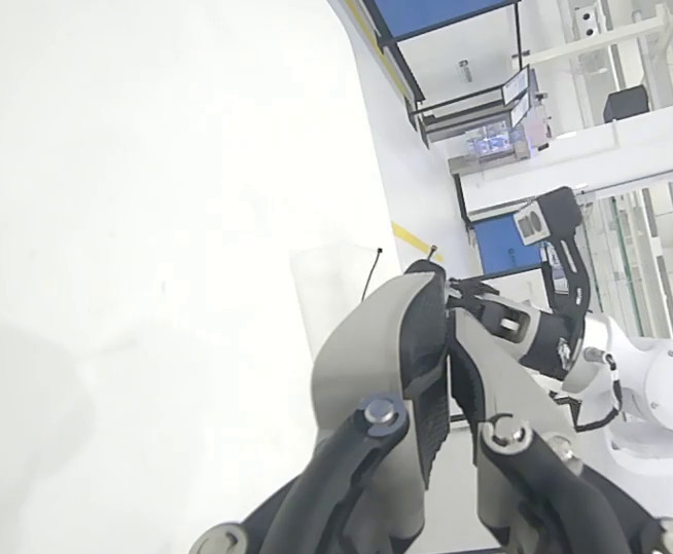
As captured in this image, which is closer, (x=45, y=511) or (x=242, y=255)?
(x=45, y=511)

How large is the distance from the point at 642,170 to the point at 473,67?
1.702 metres

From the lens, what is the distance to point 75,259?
0.717 ft

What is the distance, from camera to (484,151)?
173.51 inches

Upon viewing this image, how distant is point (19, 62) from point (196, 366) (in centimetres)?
14.6

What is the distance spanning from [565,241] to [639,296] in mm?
5134

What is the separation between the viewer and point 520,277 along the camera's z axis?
3.616ft

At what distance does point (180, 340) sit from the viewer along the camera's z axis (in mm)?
256

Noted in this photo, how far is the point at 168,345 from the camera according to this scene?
248 mm

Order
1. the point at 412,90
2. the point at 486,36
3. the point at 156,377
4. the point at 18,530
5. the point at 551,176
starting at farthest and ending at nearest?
the point at 551,176, the point at 412,90, the point at 486,36, the point at 156,377, the point at 18,530

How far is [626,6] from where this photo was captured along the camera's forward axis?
451.8 centimetres

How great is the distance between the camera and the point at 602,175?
12.229 feet

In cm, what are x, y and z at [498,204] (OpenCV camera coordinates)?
(156.4, -71.3, 430.9)

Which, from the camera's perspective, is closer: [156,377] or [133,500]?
[133,500]

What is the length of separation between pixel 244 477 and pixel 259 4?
380mm

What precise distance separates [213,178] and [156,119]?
0.045 meters

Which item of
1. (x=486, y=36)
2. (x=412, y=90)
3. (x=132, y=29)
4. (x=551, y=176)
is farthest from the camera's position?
(x=551, y=176)

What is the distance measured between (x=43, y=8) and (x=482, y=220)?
4.729 meters

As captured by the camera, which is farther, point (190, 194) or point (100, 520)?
point (190, 194)

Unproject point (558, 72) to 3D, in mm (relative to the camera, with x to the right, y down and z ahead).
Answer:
(2361, -2208, 4706)

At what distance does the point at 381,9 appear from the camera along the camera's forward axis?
8.895 feet

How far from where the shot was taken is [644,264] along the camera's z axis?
14.489 feet

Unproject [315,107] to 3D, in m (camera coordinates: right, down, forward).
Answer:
(-0.017, -0.170, 0.496)
